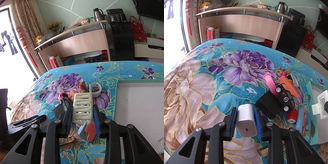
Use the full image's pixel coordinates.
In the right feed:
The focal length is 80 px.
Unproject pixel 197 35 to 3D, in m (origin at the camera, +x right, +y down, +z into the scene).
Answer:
(-0.837, -0.844, 1.000)

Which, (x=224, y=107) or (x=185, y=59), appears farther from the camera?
(x=185, y=59)

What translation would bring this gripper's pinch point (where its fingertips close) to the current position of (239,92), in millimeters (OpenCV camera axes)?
(-14, -21, 63)

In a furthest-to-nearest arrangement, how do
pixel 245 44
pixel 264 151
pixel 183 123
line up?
1. pixel 245 44
2. pixel 183 123
3. pixel 264 151

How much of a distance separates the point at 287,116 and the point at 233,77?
18.3 cm

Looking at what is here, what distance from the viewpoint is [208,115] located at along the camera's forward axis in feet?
0.46

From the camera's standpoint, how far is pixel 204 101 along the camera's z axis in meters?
0.16

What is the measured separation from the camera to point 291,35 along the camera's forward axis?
2.864 feet

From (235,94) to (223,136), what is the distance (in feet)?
0.42

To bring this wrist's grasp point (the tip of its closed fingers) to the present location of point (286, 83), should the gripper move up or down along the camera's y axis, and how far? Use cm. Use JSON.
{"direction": "up", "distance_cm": 4.4}

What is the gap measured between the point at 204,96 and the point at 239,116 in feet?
0.39

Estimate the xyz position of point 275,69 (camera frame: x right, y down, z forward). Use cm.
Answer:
(11.1, -4.6, 27.3)

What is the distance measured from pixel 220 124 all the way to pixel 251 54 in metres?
0.30

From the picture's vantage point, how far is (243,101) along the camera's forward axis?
0.575 ft

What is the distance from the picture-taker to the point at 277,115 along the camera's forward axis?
0.16 m

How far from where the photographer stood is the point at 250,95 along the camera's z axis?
0.19 metres

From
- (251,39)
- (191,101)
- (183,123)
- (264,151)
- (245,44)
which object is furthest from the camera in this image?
(251,39)

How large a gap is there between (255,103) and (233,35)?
173.7 centimetres

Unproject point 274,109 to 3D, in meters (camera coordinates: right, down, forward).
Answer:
(0.058, 0.055, 0.144)

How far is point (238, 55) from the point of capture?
0.30 metres

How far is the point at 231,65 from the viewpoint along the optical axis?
0.843 ft

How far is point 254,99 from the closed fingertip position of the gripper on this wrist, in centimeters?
5.8

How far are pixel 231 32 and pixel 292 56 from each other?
1.22 m

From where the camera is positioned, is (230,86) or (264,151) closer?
(264,151)

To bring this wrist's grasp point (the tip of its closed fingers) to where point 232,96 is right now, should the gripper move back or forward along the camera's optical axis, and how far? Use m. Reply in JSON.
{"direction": "forward", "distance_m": 0.053}

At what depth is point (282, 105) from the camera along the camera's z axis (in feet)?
0.50

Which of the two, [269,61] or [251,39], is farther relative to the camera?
[251,39]
